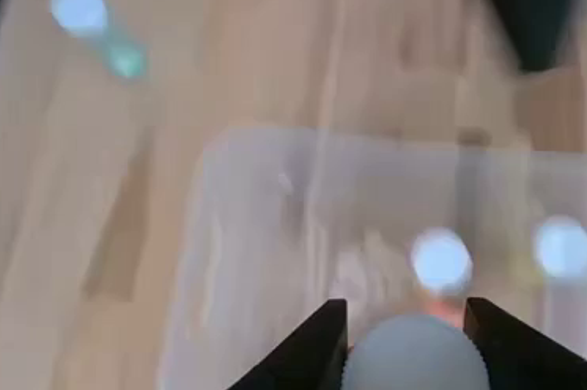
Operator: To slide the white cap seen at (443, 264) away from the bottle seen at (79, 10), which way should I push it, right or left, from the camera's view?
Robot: right
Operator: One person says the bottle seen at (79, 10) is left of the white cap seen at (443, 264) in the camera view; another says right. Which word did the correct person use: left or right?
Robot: left
